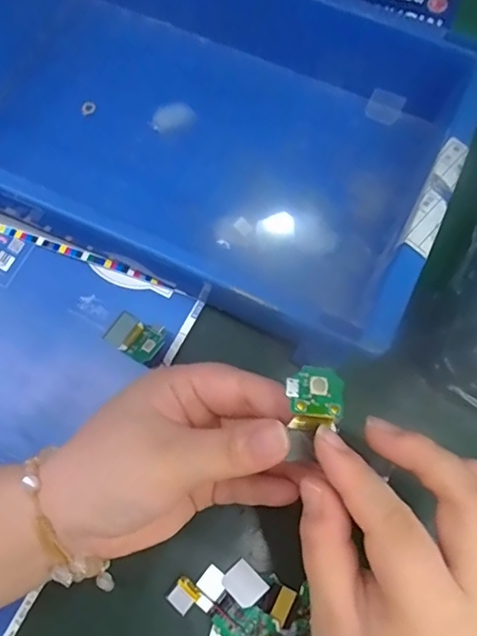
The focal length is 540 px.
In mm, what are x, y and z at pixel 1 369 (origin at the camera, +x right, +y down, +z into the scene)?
(-149, 33, 323)

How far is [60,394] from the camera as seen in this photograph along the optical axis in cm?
31.6

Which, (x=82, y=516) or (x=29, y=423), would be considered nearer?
(x=82, y=516)

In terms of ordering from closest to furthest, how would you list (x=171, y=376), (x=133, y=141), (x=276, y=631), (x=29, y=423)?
(x=171, y=376), (x=276, y=631), (x=29, y=423), (x=133, y=141)

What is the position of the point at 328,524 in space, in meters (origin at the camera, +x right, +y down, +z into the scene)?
(0.034, 0.081, 0.206)

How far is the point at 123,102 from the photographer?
0.37 m

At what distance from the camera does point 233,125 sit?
371 mm

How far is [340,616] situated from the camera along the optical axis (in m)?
0.20

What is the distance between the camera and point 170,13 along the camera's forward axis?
396 mm

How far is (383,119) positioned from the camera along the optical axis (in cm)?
38.7

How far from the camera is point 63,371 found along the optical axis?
32.1cm

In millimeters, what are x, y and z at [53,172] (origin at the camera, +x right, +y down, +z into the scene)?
(-116, -90, 332)

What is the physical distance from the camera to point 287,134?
0.38m

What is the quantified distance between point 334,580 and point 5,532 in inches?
5.51

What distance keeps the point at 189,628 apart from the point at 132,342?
164mm

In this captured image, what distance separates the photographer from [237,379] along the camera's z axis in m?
0.24

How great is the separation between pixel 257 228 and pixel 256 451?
0.17 m

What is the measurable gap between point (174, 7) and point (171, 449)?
0.32 m

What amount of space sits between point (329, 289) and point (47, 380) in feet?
0.59

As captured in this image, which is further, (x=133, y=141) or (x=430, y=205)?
(x=133, y=141)

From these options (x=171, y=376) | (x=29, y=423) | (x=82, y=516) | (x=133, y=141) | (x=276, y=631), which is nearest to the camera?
(x=82, y=516)

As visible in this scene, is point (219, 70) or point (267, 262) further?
point (219, 70)
